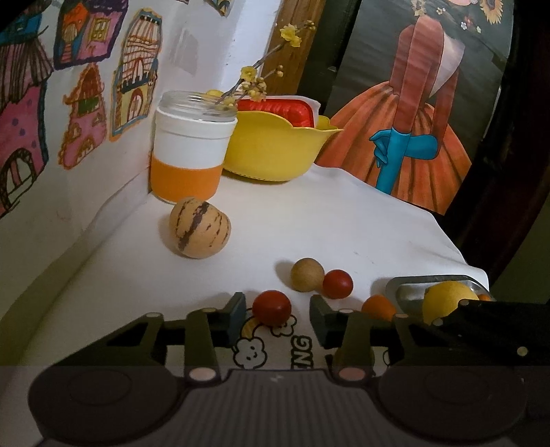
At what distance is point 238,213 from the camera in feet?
0.889

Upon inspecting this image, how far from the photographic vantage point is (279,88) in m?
0.426

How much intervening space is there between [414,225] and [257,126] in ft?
1.021

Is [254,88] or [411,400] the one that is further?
[254,88]

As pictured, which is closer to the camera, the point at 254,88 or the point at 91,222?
the point at 91,222

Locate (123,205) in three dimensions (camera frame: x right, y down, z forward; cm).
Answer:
(-14.0, -3.0, 20.1)

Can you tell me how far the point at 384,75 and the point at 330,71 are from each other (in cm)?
16.3

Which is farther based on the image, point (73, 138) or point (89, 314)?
point (89, 314)

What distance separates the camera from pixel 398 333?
8.0 centimetres

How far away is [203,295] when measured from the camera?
6.63 inches

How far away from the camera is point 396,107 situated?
62.5 centimetres

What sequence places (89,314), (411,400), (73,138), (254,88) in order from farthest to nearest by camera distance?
(254,88), (89,314), (73,138), (411,400)

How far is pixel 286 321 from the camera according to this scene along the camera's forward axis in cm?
16.2

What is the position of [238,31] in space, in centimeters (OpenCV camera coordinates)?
(-7.3, -38.5, 35.5)

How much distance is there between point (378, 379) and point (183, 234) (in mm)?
153

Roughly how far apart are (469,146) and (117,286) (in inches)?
40.25

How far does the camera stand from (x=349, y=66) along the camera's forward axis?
0.563m

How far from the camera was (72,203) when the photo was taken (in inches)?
4.39

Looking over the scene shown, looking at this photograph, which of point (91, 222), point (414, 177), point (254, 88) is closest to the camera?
point (91, 222)

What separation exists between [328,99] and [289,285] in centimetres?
61.1

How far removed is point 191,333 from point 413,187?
0.883m

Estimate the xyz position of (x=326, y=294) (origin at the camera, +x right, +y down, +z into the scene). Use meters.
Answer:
(0.040, 0.045, 0.200)

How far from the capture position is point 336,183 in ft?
1.438
